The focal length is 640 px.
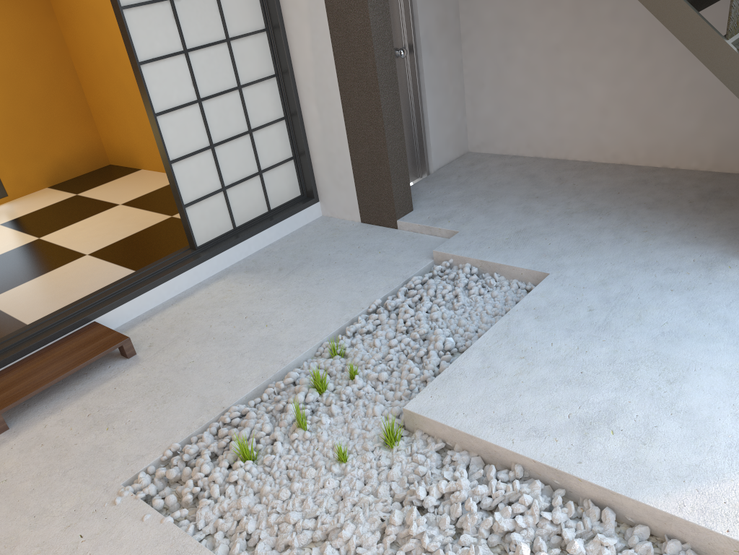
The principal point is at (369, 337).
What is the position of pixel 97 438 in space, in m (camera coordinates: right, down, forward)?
(-1.13, 0.42, 2.64)

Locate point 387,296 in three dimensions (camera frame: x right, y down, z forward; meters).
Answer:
(0.09, -0.22, 3.34)

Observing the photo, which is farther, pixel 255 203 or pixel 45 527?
pixel 255 203

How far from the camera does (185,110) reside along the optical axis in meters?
3.57

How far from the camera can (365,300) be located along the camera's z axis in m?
3.31

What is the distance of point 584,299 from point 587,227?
80cm

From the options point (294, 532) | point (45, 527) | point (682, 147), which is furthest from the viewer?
point (682, 147)

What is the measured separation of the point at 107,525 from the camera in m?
2.21

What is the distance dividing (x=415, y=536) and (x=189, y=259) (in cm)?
240

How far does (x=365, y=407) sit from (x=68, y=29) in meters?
4.73

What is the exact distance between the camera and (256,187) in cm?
408

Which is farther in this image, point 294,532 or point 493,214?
point 493,214

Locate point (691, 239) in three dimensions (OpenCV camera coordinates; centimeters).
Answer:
(162, -49, 321)

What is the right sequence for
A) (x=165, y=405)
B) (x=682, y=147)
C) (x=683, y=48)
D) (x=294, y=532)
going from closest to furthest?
(x=294, y=532) < (x=165, y=405) < (x=683, y=48) < (x=682, y=147)

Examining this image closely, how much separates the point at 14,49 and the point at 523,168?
4.23 metres

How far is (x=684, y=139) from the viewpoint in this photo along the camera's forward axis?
3930mm

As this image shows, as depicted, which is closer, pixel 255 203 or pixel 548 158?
pixel 255 203

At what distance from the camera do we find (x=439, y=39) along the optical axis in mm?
4376

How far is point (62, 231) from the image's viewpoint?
458cm

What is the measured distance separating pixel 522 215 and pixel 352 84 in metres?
1.26

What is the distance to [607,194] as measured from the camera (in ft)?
12.6

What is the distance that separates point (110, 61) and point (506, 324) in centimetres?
424

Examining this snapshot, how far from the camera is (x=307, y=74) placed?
3.89m
